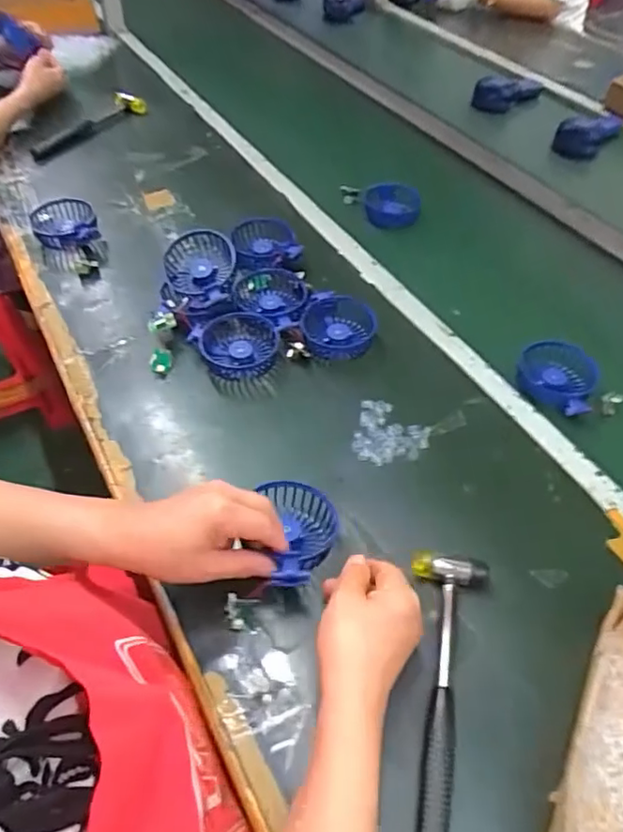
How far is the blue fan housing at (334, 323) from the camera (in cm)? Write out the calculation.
Edge pixels: (300, 327), (377, 327)
True span parallel to the image plane ≈ 9.3 cm
Span in pixels = 377 - 300 = 77 px
Focal length ≈ 580 px
Depth = focal length × true span / span in pixels = 580 × 9.3 / 77 = 70.1 cm
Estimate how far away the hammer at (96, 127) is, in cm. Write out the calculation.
Edge pixels: (30, 152), (144, 100)
True span parallel to the image plane ≈ 20.6 cm
Span in pixels = √((144 - 30)² + (152 - 100)²) = 125 px
Depth = focal length × true span / span in pixels = 580 × 20.6 / 125 = 95.6 cm
